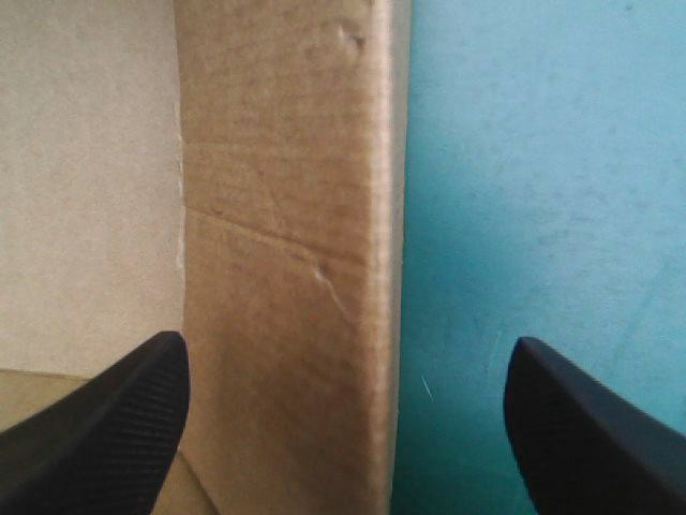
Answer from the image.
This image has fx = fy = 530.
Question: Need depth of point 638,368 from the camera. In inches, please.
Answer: Approximately 7.7 inches.

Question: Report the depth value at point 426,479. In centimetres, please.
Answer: Its depth is about 21.2 centimetres.

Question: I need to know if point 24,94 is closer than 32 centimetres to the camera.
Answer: Yes

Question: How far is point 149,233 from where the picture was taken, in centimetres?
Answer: 21.8 centimetres from the camera.

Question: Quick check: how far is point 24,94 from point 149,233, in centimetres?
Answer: Just about 7.8 centimetres.

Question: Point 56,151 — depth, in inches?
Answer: Its depth is about 8.7 inches.

